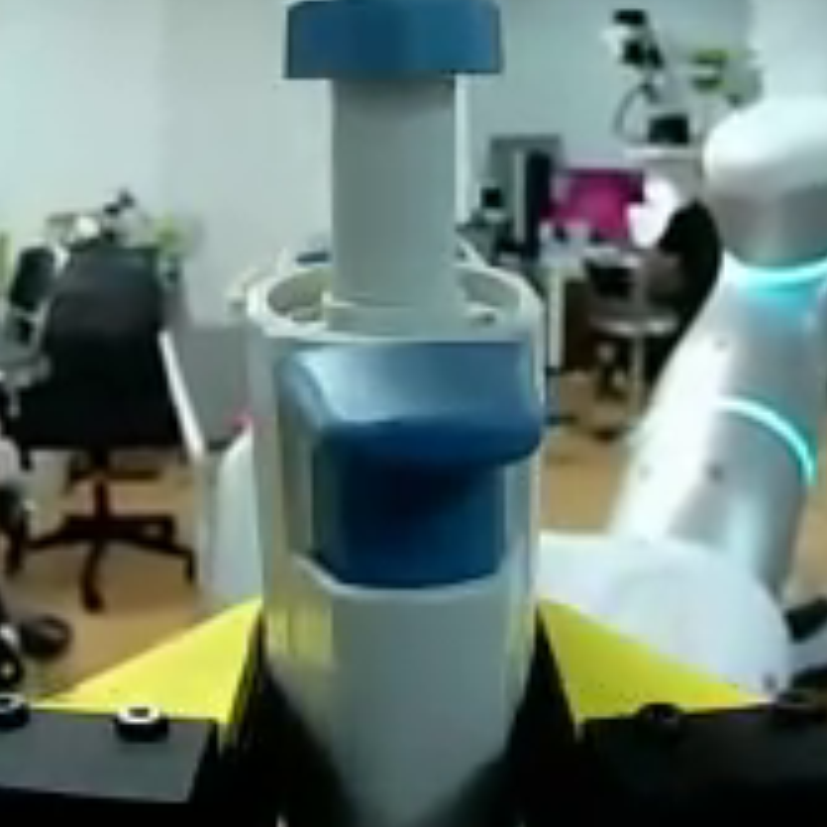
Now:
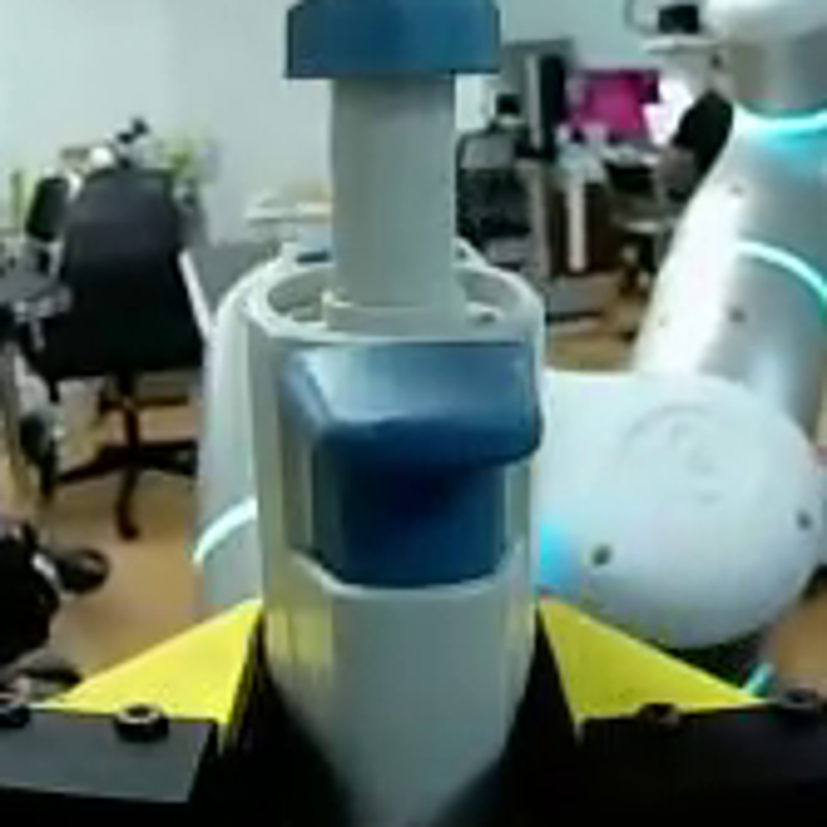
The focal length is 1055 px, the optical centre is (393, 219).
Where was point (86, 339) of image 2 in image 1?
[61, 410]
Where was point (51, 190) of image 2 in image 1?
[36, 261]
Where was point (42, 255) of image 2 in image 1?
[23, 323]
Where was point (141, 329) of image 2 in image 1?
[116, 403]
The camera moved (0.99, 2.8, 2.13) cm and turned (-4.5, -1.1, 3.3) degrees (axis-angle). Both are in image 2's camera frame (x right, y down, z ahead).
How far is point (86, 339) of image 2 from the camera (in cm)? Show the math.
Match in image 1: (61, 410)
Lens distortion: too large to triangulate
Depth ≈ 290.1 cm
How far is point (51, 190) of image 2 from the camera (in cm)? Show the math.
Match in image 1: (36, 261)
Lens distortion: too large to triangulate
Depth ≈ 259.0 cm
